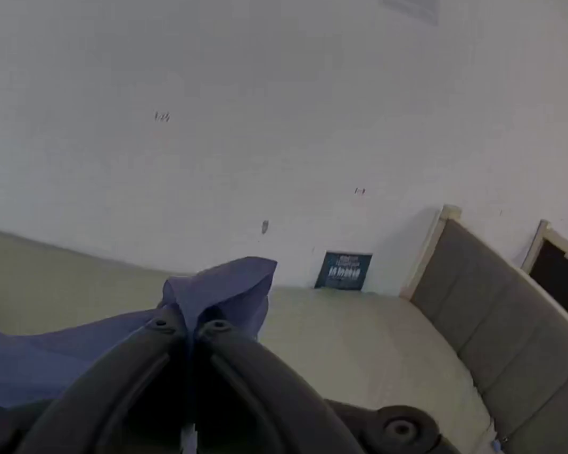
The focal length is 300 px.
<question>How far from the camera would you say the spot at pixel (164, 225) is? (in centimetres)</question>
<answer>About 85.0 centimetres.</answer>
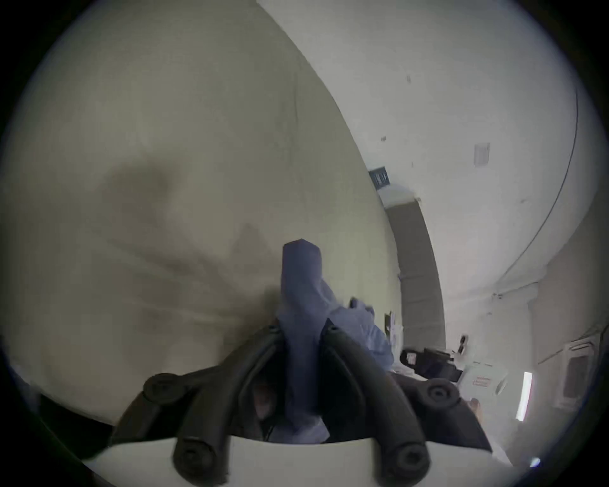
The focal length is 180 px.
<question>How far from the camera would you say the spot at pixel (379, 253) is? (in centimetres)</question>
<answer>About 67.0 centimetres.</answer>
